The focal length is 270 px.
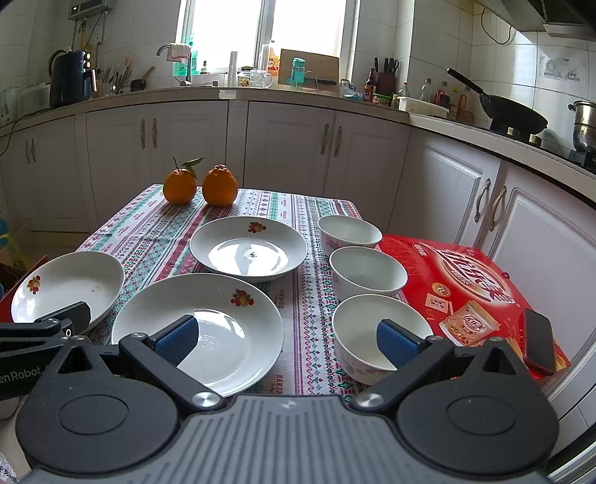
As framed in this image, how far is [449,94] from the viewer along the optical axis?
3.873ft

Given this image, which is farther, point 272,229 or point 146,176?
point 146,176

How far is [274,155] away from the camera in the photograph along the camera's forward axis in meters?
1.180

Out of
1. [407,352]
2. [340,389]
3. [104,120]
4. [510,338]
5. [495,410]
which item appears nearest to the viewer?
[495,410]

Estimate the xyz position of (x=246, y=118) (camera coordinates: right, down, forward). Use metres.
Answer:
(-0.181, -0.585, 1.080)

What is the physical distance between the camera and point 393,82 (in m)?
1.315

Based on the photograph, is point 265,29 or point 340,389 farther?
point 265,29

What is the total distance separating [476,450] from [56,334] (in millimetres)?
165

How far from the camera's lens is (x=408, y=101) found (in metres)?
1.063

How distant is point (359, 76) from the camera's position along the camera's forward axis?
1396mm

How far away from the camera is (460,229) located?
31.72 inches

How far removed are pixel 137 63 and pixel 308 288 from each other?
68.87 inches

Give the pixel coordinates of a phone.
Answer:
(539, 342)

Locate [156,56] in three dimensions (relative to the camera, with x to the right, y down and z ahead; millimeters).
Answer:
(-796, -1198, 1212)

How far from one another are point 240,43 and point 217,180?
4.568 ft

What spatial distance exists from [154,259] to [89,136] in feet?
3.737

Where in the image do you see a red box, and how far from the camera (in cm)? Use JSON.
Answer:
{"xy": [465, 293], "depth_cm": 43.8}

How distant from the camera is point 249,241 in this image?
1.568 feet

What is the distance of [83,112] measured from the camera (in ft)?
3.078
